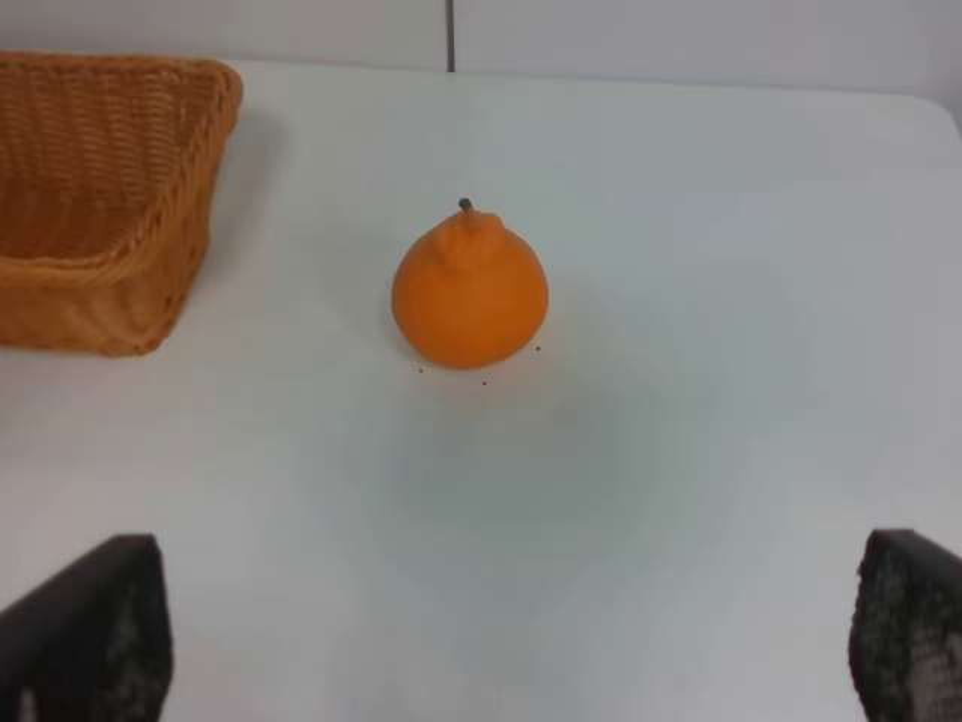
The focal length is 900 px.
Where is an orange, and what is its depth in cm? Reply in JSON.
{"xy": [469, 291], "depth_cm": 45.4}
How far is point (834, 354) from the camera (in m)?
0.487
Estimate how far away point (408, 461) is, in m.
0.460
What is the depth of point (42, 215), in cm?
58.1
